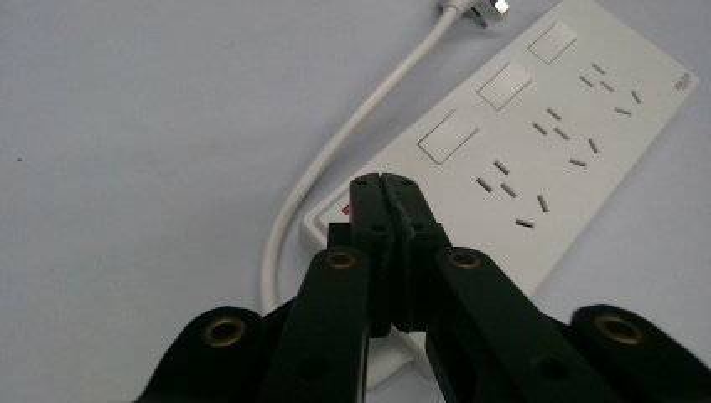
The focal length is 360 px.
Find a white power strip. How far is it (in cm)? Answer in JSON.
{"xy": [518, 153], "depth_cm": 16.4}
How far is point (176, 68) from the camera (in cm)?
19.1
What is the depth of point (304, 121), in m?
0.187
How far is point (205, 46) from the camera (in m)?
0.198
